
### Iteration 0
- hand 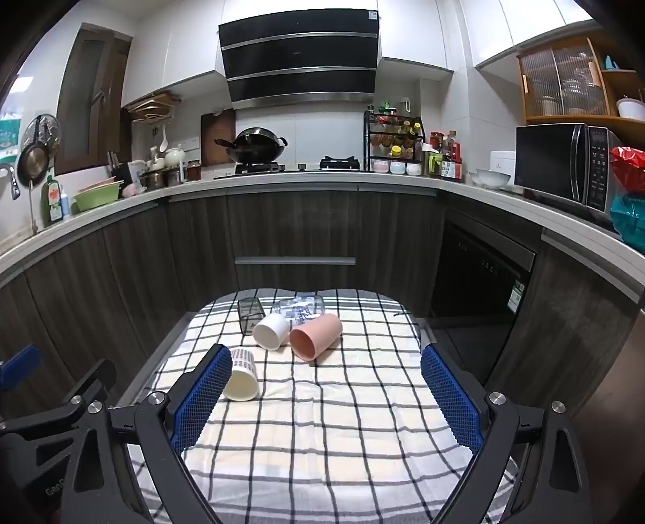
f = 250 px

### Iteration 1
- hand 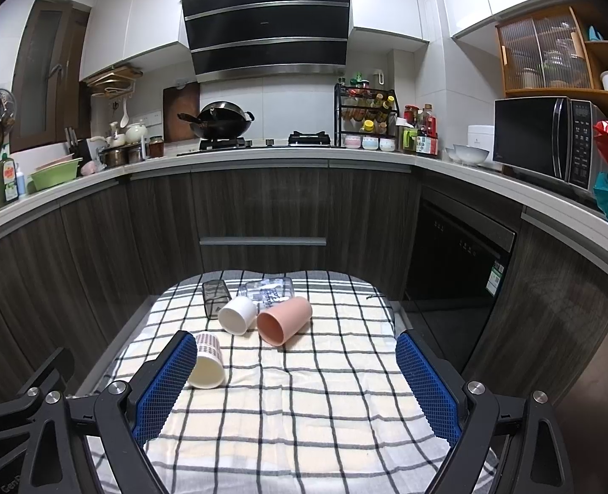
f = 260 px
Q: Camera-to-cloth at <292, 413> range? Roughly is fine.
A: The cloth at <292, 413> sits about 34 cm away.
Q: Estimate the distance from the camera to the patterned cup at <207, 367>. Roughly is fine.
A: Roughly 36 cm.
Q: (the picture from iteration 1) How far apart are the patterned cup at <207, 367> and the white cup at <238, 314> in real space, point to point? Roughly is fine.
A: roughly 14 cm
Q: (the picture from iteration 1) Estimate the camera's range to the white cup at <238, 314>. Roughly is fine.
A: The white cup at <238, 314> sits about 49 cm away.
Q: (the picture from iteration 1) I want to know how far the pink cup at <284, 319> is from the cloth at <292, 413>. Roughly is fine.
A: 18 cm
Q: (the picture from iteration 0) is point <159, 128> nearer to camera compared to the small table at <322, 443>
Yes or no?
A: no
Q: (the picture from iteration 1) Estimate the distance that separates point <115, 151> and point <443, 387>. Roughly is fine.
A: approx 188 cm
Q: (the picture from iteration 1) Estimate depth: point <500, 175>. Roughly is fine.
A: Close to 63 cm.
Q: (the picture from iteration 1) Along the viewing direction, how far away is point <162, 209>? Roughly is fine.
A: It's 109 cm away.
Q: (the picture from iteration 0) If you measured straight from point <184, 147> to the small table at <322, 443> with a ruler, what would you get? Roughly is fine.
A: 188 cm or so.
